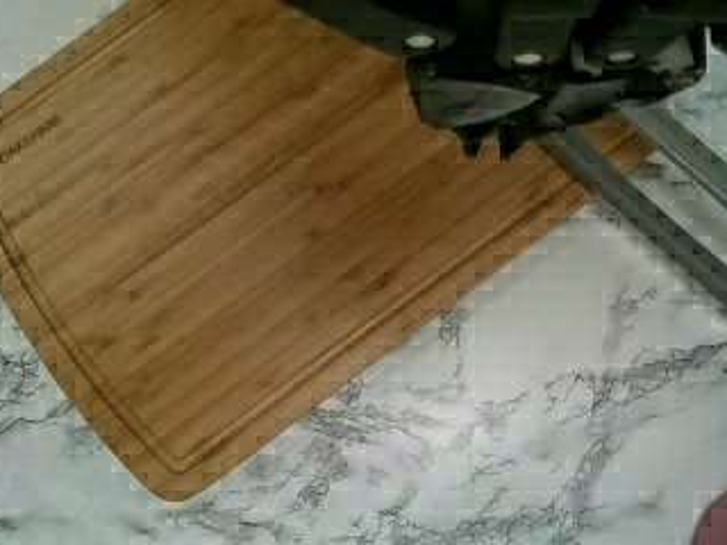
Prompt: Calculate the distance from pixel (389, 250) to the handle seen at (700, 260).
Options: 11.4 cm | 18.2 cm
Response: 18.2 cm

Prompt: Need depth of the cutting board seen at (216, 248) from the camera.
Options: 44.7 cm | 64.5 cm | 134.3 cm | 93.1 cm
Response: 44.7 cm

Prompt: Depth to the handle seen at (700, 260), please.
Options: 23.2 cm | 40.6 cm
Response: 40.6 cm

Prompt: If I'm looking through this camera, how far away is pixel (198, 371)?
Options: 28.0 cm | 43.7 cm
Response: 43.7 cm

Prompt: Estimate the camera's range to pixel (164, 214).
Options: 214.6 cm | 20.8 cm | 98.6 cm | 45.3 cm
Response: 45.3 cm

Prompt: Compute the depth of pixel (389, 250) in camera coordinates.
Options: 77.1 cm | 44.0 cm
Response: 44.0 cm

